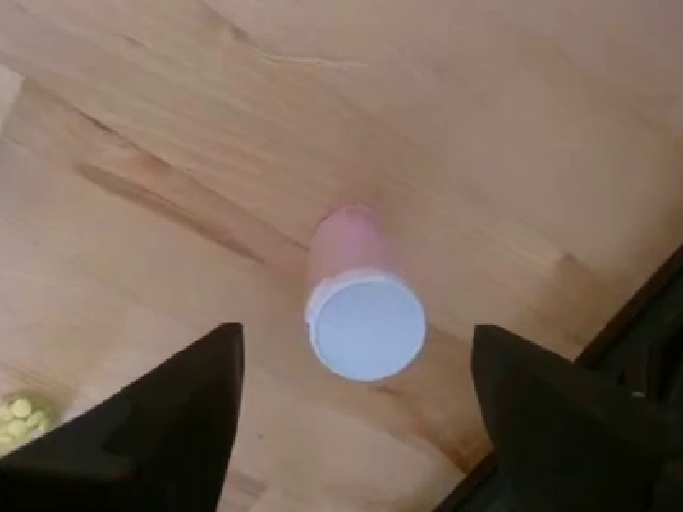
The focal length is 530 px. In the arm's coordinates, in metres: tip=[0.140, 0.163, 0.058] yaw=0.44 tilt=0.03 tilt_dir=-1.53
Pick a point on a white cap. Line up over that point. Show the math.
White cap: pixel (366, 317)
Where the gripper would land: (361, 313)
Error right in the picture ~ 0.001 m
Error up in the picture ~ 0.000 m
Picture right, in the arm's axes = (cos(yaw), sin(yaw)) = (cos(0.44), sin(0.44)) = (0.905, 0.426)
Picture up, in the arm's axes = (-sin(yaw), cos(yaw)) = (-0.426, 0.905)
Move = error right * picture right + error up * picture up = 0.001 * (0.905, 0.426) + 0.000 * (-0.426, 0.905) = (0.001, 0.000) m
New position = tip + move = (0.140, 0.163) + (0.001, 0.000) = (0.141, 0.163) m
Distance to move = sqrt(0.001**2 + 0.000**2) = 0.001 m
Already lined up (within 0.02 m)? 0.001 < 0.02, so yes
